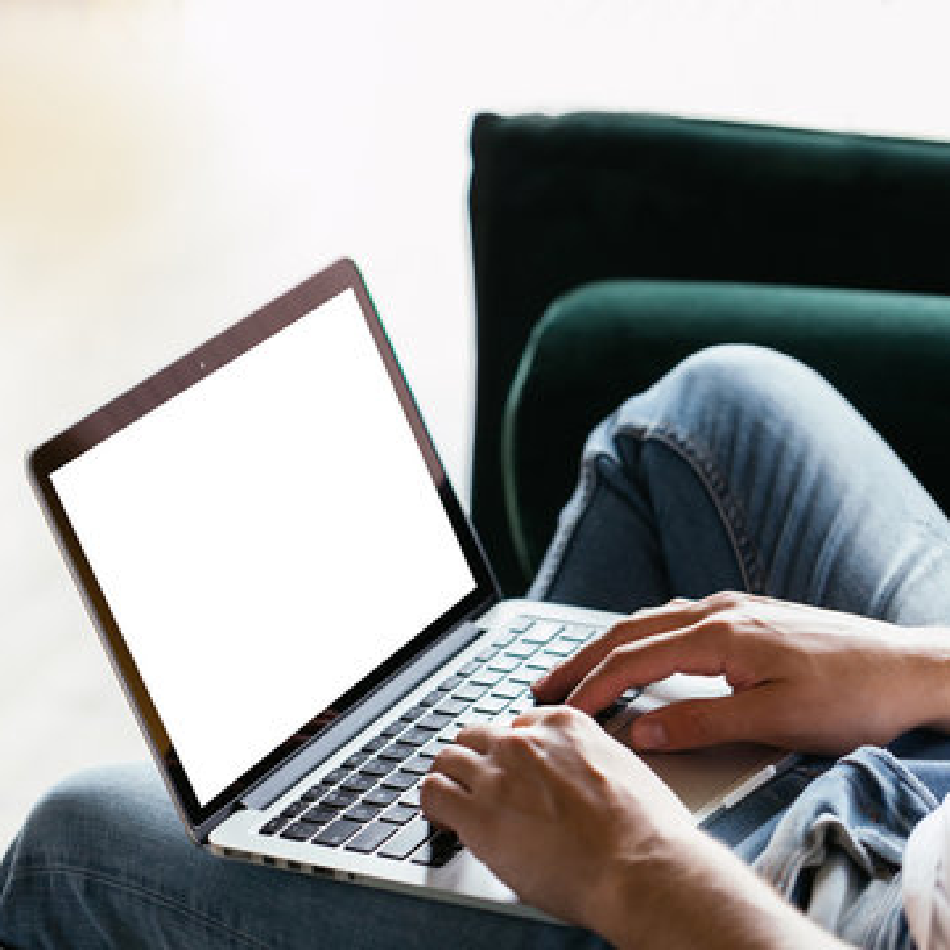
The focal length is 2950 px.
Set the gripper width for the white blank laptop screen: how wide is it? 0.8 ft.
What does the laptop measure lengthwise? 1.1 ft.
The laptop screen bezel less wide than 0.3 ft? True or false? False.
